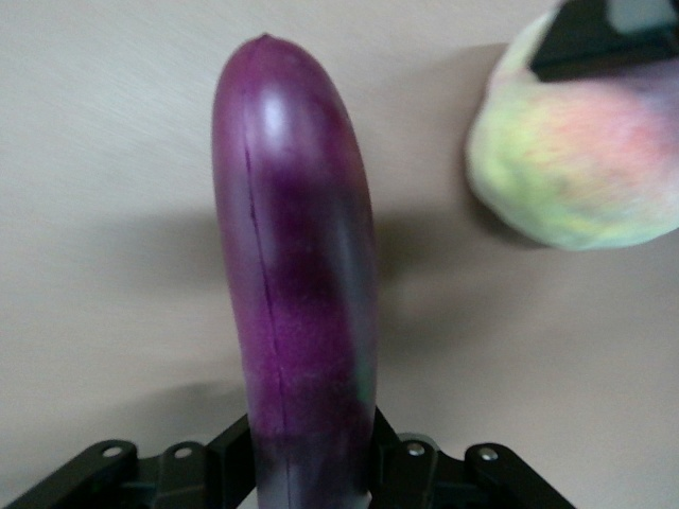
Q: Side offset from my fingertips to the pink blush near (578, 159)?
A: About 7.9 cm right.
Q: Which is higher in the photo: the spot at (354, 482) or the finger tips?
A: The finger tips are higher in the photo.
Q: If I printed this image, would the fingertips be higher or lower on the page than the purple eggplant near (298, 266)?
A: In the image, the fingertips appear lower than the purple eggplant near (298, 266).
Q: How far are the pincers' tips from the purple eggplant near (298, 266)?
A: 9.8 cm, roughly.
